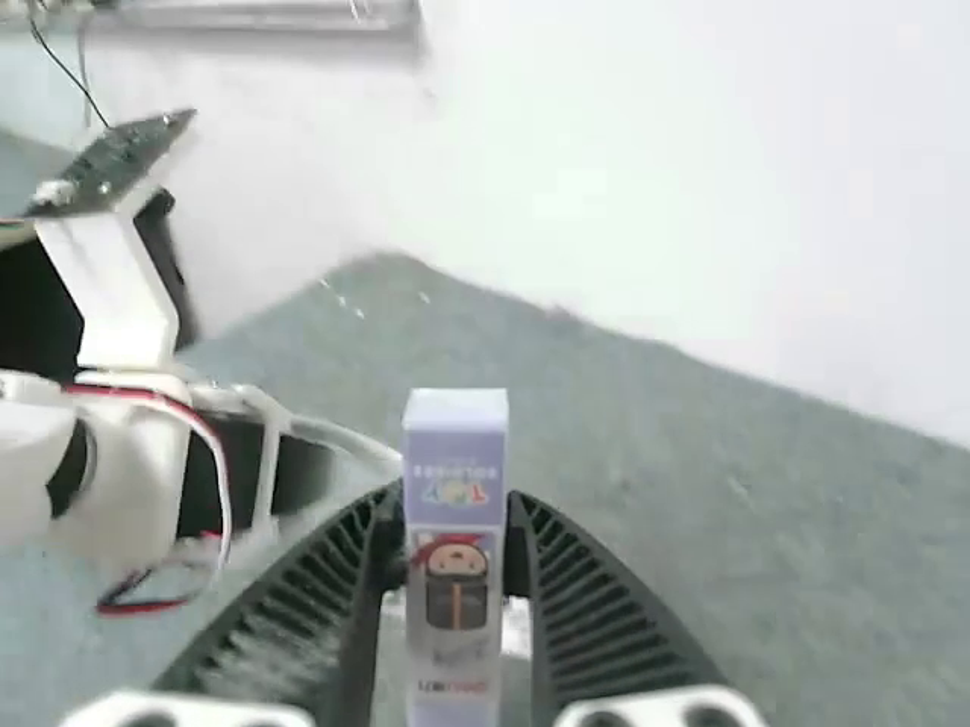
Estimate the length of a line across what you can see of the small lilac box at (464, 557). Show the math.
True size ≈ 1.7 cm
Edge pixels: (406, 557), (502, 557)
Apparent size = 502 - 406 = 96 px
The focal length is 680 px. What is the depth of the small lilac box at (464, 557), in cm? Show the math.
Depth = focal length · true size / apparent size = 680 · 1.7 / 96 = 12.0 cm
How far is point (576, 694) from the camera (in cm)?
8.1
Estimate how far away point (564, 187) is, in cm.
58.5
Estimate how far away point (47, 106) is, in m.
1.177
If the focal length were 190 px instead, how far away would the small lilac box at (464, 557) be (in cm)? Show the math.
Depth = focal length · true size / apparent size = 190 · 1.7 / 96 = 3.4 cm
